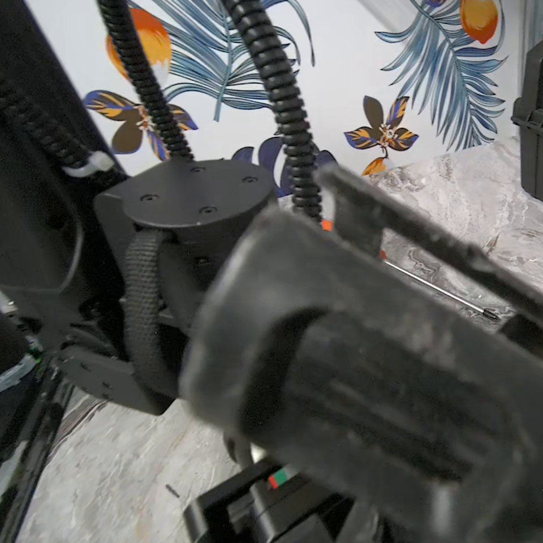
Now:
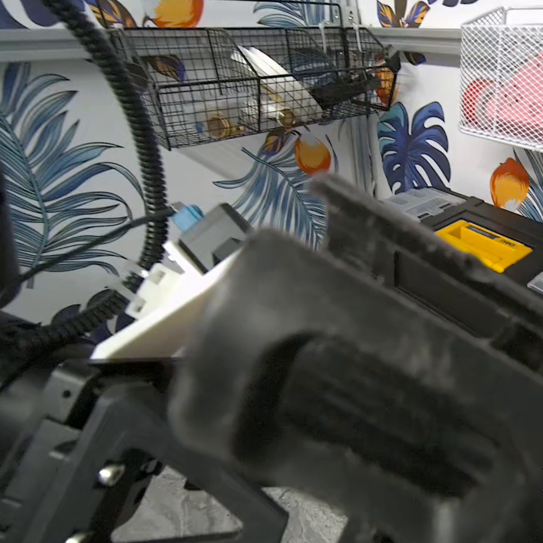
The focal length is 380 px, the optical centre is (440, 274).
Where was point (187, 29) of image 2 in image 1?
out of view
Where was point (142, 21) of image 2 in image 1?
out of view
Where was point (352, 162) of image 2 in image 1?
[522, 26]
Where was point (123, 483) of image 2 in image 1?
moved
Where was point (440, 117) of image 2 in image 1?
out of view
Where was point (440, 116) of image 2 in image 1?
out of view
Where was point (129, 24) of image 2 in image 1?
out of view
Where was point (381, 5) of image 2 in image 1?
out of view
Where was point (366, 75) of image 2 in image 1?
out of view
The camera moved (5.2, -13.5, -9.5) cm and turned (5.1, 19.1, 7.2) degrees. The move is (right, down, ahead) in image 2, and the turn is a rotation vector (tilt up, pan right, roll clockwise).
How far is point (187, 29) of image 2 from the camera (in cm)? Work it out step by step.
Match in image 1: out of view, so can't triangulate
Depth ≈ 54.1 cm
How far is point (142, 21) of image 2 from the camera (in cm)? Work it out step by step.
Match in image 1: out of view, so can't triangulate
Depth ≈ 51.9 cm
